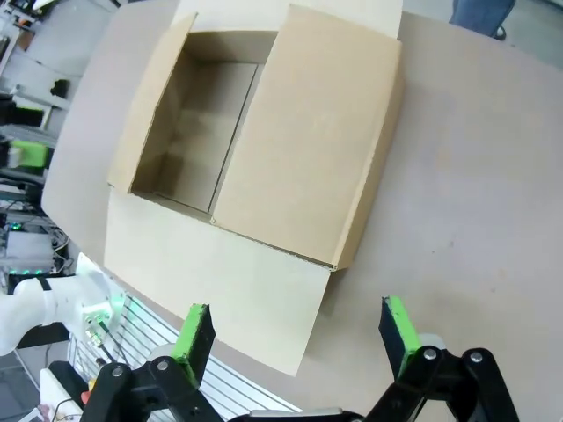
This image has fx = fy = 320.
The distance between the lens and pixel <383, 223> is 37.6 centimeters.
From the lens, pixel <332, 321> is about 38.9 centimeters away.
In terms of distance to the camera, between pixel <98, 243> and pixel <432, 235> the larger belongs to pixel <98, 243>.
From where the picture was taken, pixel <450, 346> is about 33.0 centimeters away.
